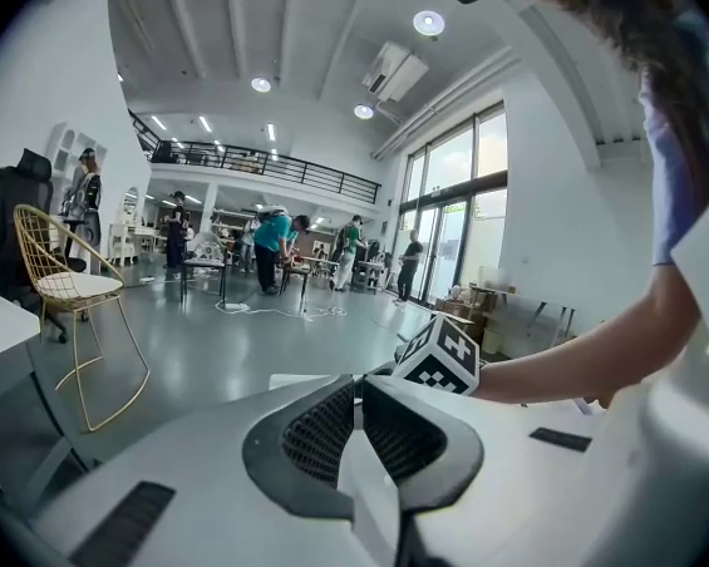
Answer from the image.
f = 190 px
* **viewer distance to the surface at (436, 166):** 13.2 ft
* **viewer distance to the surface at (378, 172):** 19.1 ft
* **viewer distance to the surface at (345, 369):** 4.1 ft
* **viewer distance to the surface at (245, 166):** 15.5 ft
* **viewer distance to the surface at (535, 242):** 5.8 ft
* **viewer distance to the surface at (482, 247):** 9.3 ft
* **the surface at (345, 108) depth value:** 15.2 ft
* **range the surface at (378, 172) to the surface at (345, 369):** 20.9 ft
